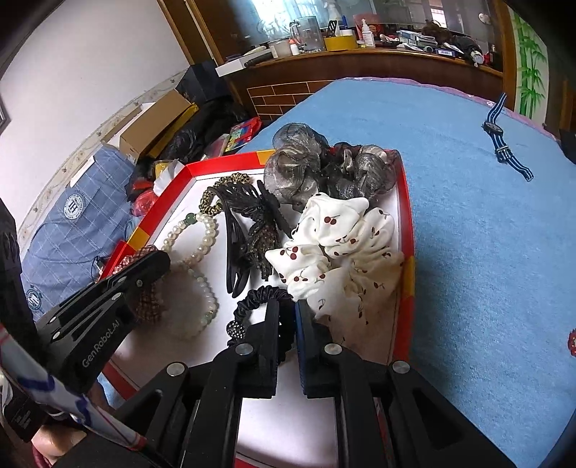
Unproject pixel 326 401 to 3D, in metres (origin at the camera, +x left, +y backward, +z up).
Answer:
(-0.025, -0.105, -0.089)

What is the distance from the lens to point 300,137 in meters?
0.162

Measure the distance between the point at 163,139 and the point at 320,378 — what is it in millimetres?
1022

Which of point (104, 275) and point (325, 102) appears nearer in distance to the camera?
point (104, 275)

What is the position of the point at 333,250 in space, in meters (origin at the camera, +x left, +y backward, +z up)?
(-0.028, -0.122, -0.001)

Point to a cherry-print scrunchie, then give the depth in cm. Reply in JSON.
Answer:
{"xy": [345, 230], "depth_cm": 12.1}

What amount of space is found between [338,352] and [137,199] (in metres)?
0.989

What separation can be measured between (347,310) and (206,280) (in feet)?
0.398

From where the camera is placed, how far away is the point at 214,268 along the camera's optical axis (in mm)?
181

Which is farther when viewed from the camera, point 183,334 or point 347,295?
point 183,334

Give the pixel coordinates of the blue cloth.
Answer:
[485,252]

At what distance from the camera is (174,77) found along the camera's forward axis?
1.016 meters

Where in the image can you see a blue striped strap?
[496,140]

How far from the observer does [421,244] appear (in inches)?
5.87

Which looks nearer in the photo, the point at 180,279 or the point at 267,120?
the point at 180,279

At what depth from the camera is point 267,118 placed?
3.215 feet

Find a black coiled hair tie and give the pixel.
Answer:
(259, 295)

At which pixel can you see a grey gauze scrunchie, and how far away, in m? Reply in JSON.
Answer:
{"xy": [298, 162], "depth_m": 0.155}

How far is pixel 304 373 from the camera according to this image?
0.070 metres

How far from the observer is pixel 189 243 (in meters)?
0.208

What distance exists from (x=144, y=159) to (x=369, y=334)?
1.073m

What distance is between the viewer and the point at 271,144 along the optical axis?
1.013 feet
